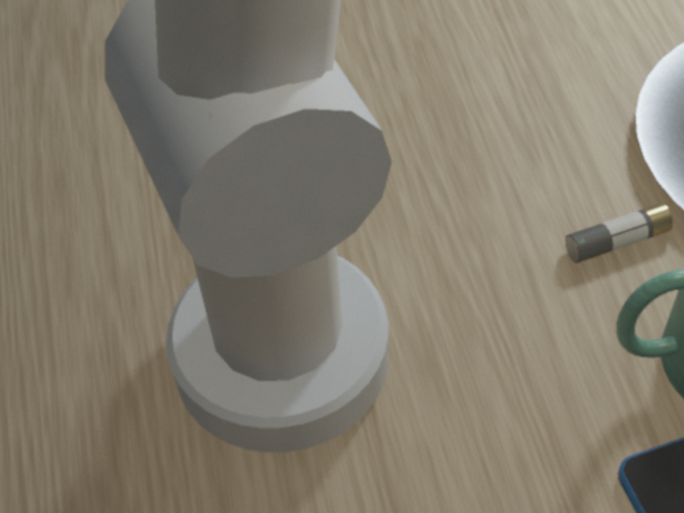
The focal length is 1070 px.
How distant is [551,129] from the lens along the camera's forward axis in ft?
2.345

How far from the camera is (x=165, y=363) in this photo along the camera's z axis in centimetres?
61.3

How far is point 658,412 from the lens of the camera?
0.579m

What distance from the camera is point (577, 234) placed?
0.636 m

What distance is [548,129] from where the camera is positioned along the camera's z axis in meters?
0.715

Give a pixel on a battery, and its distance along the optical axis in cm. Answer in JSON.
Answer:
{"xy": [618, 232], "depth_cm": 63.6}

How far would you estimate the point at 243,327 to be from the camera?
52.5 cm
